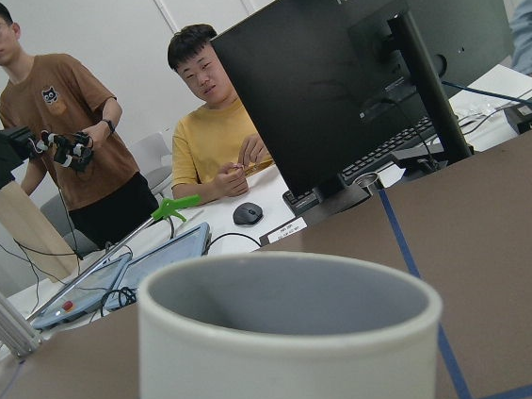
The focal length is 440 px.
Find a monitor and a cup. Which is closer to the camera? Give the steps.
Monitor: at (325, 84), depth ≈ 74.7 cm
Cup: at (253, 353), depth ≈ 9.5 cm
Depths: 9.5 < 74.7
Closer: cup
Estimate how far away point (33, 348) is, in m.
0.920
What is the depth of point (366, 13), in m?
0.732
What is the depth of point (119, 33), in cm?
251.7
